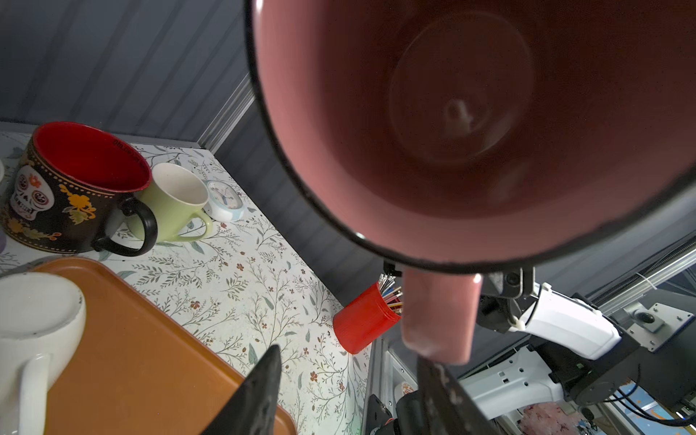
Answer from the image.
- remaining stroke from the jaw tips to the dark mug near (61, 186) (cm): 17.9
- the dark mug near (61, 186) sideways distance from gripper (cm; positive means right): -29.1
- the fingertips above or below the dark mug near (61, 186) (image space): below
